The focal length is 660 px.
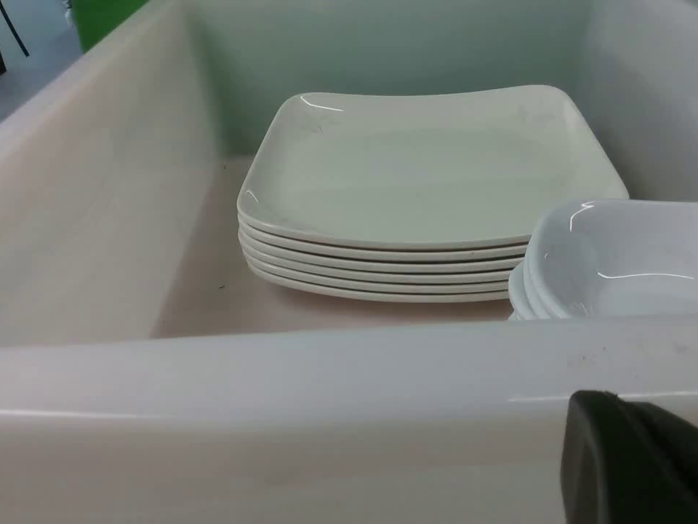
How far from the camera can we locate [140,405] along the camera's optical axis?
0.470 feet

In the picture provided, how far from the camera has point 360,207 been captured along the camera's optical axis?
0.425 metres

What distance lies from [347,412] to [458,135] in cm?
39.5

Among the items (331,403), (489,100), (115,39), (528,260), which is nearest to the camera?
(331,403)

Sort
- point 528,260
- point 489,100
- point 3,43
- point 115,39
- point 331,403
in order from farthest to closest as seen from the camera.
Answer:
point 3,43, point 489,100, point 115,39, point 528,260, point 331,403

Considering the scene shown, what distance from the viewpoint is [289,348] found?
15.2 cm

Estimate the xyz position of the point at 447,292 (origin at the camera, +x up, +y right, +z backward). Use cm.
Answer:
(-1.8, 5.6, -37.1)

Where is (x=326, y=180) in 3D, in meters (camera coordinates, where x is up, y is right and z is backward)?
(0.056, -0.015, -0.454)

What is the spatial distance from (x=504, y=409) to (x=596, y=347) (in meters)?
0.028

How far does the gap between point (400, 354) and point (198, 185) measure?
38.7 cm

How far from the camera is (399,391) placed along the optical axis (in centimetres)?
14.1

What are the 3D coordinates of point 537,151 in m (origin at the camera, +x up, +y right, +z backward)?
(0.080, 0.136, -0.471)

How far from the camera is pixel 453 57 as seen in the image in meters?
0.572

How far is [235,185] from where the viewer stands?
0.549 meters

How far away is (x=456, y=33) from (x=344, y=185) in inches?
8.09

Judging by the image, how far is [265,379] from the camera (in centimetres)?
14.6

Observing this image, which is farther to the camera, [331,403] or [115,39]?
[115,39]

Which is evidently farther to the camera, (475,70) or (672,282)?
(475,70)

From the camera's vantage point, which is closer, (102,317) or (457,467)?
(457,467)

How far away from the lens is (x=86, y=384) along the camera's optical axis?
0.487ft

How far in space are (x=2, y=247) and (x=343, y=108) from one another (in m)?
0.322

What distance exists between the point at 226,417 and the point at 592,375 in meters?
0.079

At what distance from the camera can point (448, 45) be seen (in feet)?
1.863
